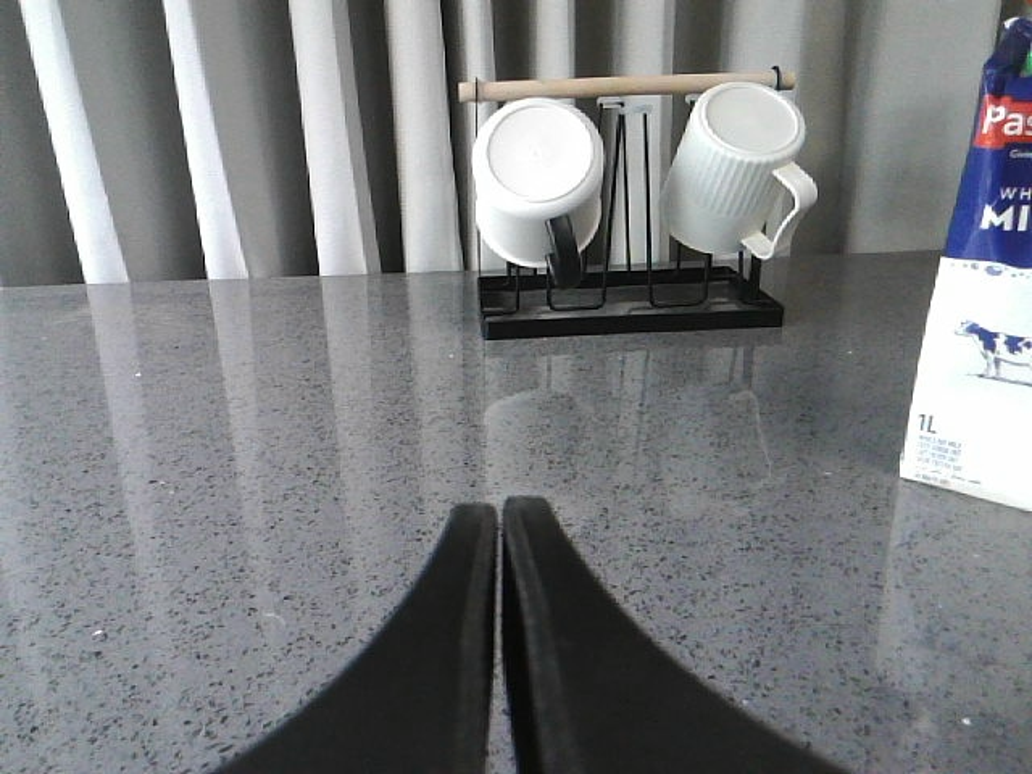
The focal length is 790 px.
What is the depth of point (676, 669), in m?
0.071
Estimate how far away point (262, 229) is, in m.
0.771
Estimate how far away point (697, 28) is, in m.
0.748
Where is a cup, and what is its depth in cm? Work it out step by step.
Pixel: (732, 165)
Edge pixels: (716, 252), (777, 94)
Span in the image = sqrt((777 - 716)^2 + (252 - 94)^2) = 169 px
Physical span ≈ 11.7 cm
Depth = focal length * physical span / span in the image = 790 * 11.7 / 169 = 54.7 cm
